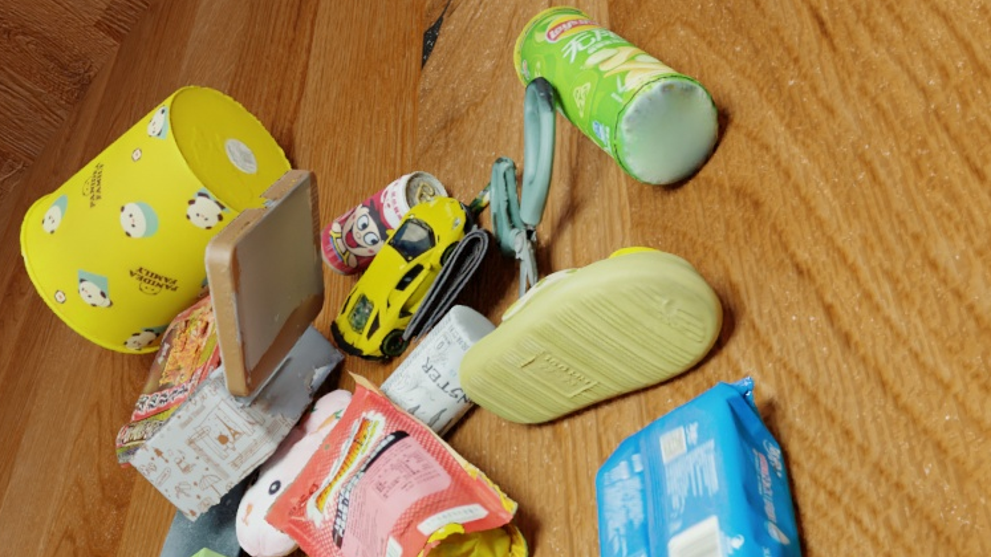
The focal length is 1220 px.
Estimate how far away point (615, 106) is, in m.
0.81
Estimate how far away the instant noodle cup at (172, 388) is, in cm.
125.6
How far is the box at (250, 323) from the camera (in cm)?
101.1
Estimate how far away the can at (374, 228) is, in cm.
108.7
